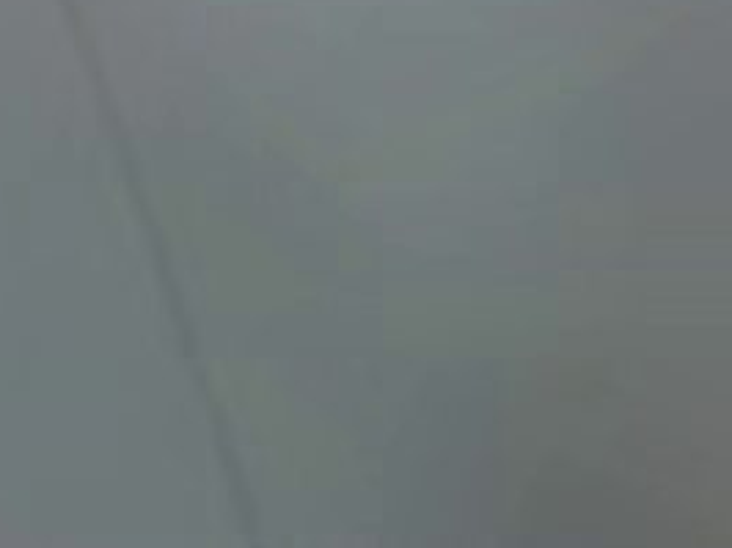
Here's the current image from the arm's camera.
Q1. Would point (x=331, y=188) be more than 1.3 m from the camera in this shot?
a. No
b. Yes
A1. a

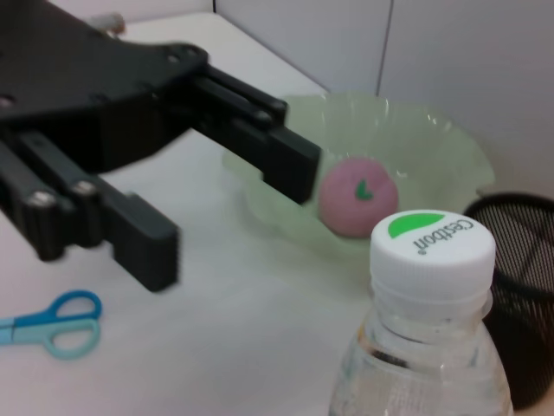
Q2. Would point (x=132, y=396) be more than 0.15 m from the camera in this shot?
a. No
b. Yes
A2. b

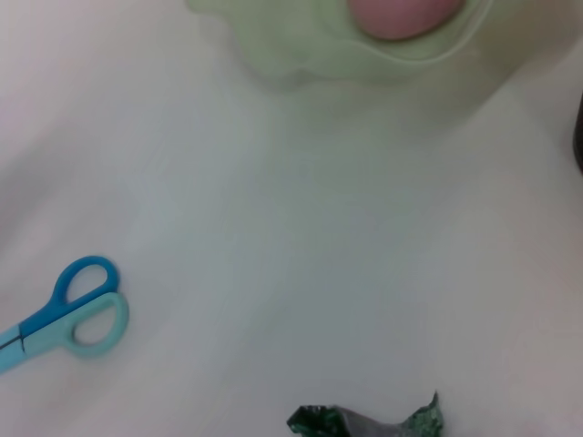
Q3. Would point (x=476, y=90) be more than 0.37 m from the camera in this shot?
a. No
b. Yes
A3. a

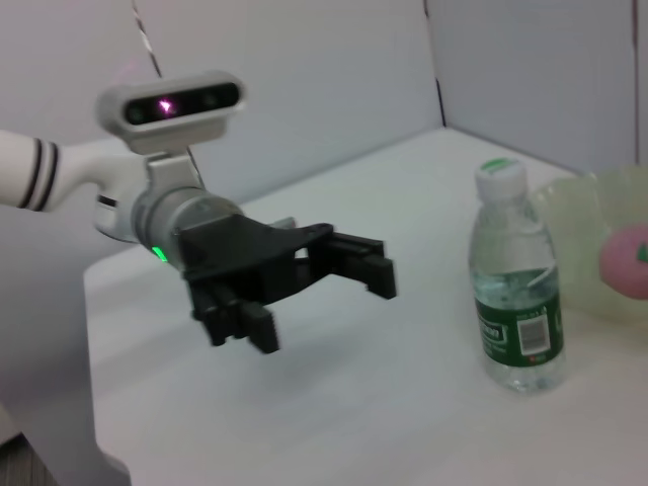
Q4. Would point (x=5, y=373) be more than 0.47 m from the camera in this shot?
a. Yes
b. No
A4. a

